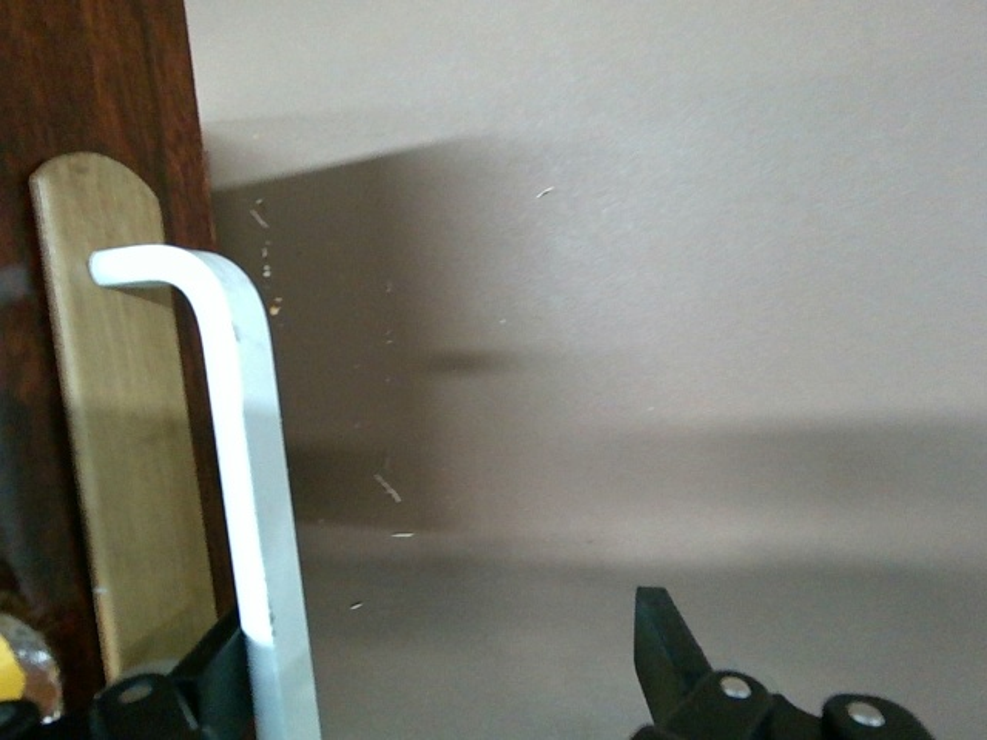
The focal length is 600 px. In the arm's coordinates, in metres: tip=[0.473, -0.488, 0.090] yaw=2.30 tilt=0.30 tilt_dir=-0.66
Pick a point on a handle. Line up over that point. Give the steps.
Handle: pixel (249, 463)
Spot straight below the gripper: (542, 488)
Gap right in the picture: about -0.025 m
Gap up in the picture: about 0.052 m
Picture right, in the arm's axes = (cos(yaw), sin(yaw)) = (cos(2.30), sin(2.30)) = (-0.666, 0.746)
Picture up, in the arm's axes = (-sin(yaw), cos(yaw)) = (-0.746, -0.666)
Move = gap right * picture right + gap up * picture up = -0.025 * (-0.666, 0.746) + 0.052 * (-0.746, -0.666) = (-0.022, -0.053) m
Goal = tip + move = (0.473, -0.488) + (-0.022, -0.053) = (0.451, -0.541) m
Distance to move = sqrt((-0.022)^2 + (-0.053)^2) = 0.057 m
Already lined up (within 0.02 m)? 0.057 >= 0.02, so no
